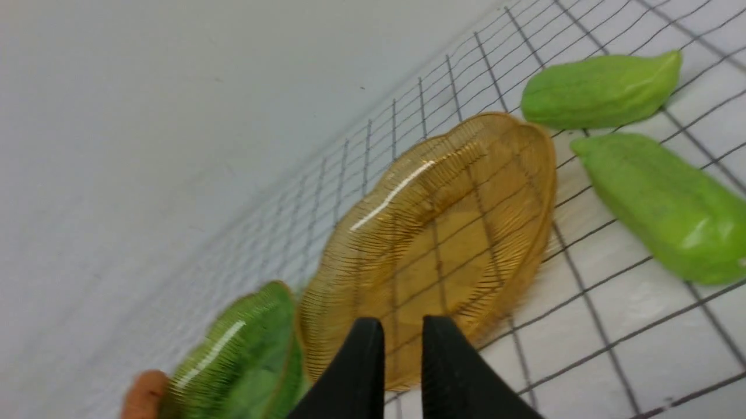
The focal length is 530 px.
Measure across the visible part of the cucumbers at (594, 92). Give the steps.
Physical span ≈ 11.5 cm
Endpoints: (521, 99), (676, 86)
Span in pixels = √((676 − 521)² + (99 − 86)²) = 156 px
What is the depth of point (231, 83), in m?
0.76
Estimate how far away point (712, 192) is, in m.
0.23
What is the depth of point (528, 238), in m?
0.36
